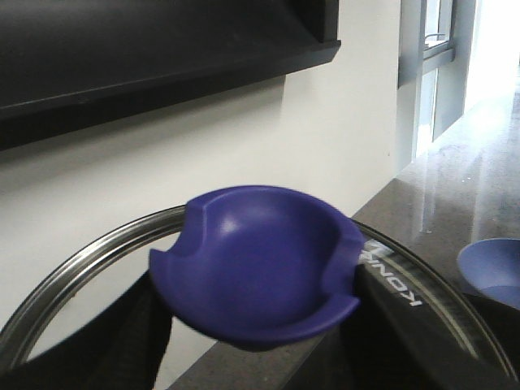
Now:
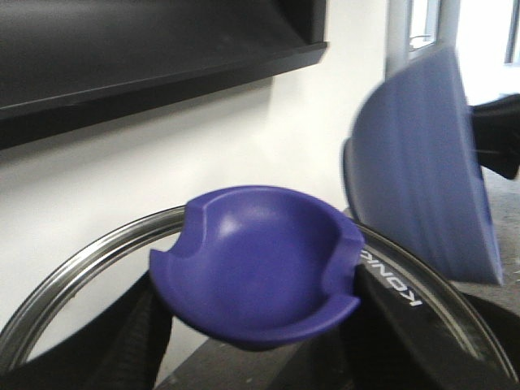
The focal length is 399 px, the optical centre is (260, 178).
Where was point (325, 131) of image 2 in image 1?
[336, 131]
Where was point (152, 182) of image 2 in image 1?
[160, 182]
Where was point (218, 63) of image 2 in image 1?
[227, 62]
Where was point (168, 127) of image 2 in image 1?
[177, 126]
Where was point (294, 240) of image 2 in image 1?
moved
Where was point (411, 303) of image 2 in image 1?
on the gripper
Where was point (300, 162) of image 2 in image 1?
[310, 163]
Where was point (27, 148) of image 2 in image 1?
[34, 147]
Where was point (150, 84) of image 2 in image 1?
[158, 82]
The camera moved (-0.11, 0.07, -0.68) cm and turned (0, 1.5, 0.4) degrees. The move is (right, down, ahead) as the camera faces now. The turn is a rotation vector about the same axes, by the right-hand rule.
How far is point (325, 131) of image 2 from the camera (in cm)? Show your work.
In image 1: (336, 131)
Lens distortion: small
With the camera's turn undone = (336, 131) rotated by (0, -1.5, -0.4) degrees = (325, 131)
Parallax in x = 325 - 325 = 0 px, too small to triangulate
Depth ≈ 63.4 cm
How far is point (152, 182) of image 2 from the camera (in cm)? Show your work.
In image 1: (160, 182)
Lens distortion: small
With the camera's turn undone = (160, 182) rotated by (0, -1.5, -0.4) degrees = (149, 183)
Parallax in x = 149 - 152 = -3 px, too small to triangulate
Depth ≈ 37.2 cm
